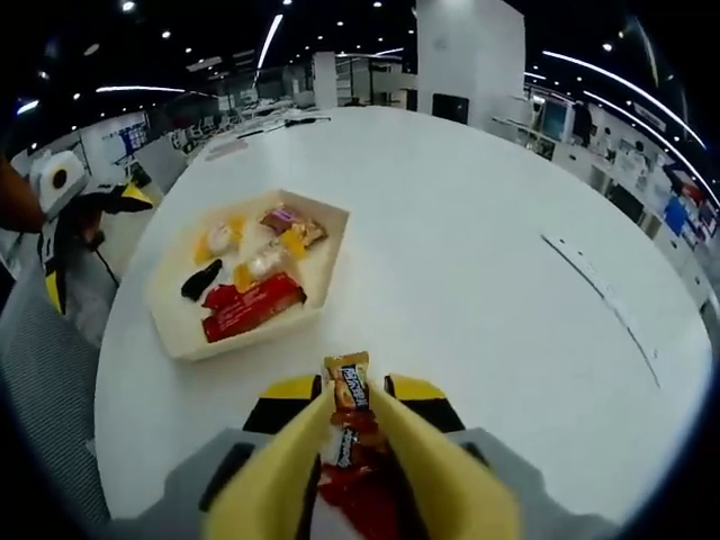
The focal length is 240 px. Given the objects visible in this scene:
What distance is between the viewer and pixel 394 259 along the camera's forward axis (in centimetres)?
22.3

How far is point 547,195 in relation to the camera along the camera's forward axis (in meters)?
0.348

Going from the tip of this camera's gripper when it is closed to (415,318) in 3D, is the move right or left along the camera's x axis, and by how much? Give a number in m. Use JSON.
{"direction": "right", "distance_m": 0.034}

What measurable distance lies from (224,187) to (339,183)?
0.240m

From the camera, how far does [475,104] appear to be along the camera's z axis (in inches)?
72.54

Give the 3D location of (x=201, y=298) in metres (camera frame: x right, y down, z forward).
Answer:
(-0.144, 0.024, 0.188)

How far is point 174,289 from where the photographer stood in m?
0.195

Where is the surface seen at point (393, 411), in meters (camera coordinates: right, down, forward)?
(0.013, 0.049, 0.072)

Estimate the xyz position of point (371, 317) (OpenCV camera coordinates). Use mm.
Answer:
(12, 34, 178)

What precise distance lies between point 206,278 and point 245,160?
0.467m

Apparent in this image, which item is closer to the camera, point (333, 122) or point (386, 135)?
point (386, 135)

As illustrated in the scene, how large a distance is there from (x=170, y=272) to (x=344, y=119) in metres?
0.972

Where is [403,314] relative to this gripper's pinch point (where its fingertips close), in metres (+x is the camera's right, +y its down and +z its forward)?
(0.025, -0.023, 0.051)

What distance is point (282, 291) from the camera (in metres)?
0.174

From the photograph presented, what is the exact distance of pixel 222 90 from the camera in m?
4.019

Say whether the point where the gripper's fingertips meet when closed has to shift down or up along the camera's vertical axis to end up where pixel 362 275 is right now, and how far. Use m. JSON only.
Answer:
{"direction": "up", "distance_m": 0.053}

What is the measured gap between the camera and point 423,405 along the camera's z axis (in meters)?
0.076

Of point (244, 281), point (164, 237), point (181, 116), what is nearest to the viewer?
point (244, 281)

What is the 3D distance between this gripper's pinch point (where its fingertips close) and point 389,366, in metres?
0.025

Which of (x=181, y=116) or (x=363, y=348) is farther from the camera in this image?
(x=181, y=116)

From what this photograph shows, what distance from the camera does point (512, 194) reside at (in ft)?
1.099

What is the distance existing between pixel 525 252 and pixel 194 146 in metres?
7.021

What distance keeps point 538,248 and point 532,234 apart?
30mm

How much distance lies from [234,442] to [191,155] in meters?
5.888

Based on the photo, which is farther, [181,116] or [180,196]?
[181,116]

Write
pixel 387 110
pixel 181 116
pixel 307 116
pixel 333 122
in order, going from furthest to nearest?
pixel 181 116, pixel 387 110, pixel 307 116, pixel 333 122

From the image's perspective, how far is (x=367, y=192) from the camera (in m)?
0.325
